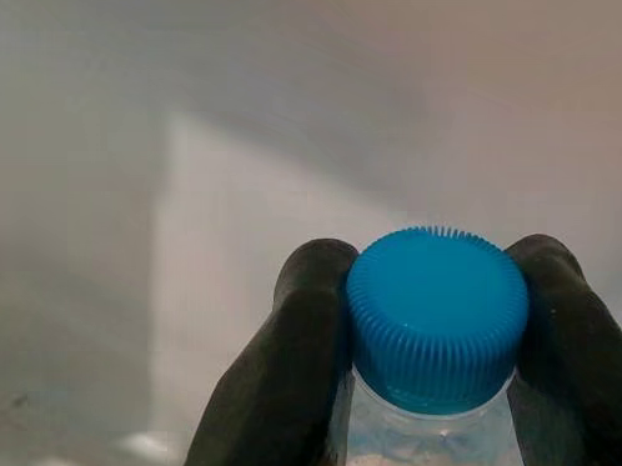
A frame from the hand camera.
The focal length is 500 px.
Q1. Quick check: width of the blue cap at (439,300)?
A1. Roughly 0.026 metres.

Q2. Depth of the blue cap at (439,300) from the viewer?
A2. Roughly 0.076 metres.

